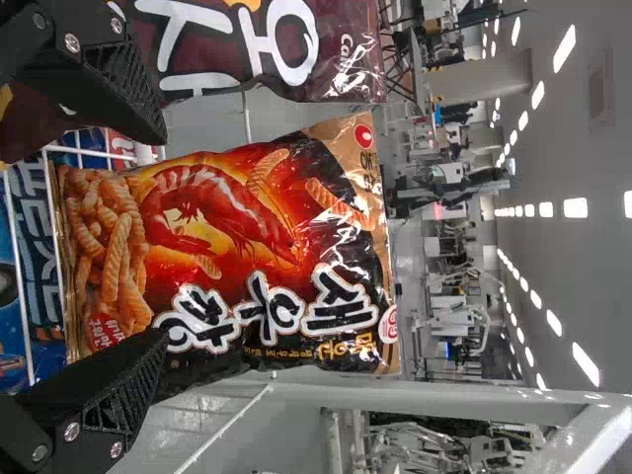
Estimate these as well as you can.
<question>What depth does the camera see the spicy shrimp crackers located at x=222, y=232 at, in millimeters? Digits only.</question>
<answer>222</answer>
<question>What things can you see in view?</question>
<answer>snack bags, white wire rack, gripper fingers, ceiling lights, lab equipment</answer>
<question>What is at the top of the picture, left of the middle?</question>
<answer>a dark maroon package with white Korean lettering</answer>
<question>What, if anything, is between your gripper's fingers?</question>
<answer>a shiny snack bag</answer>
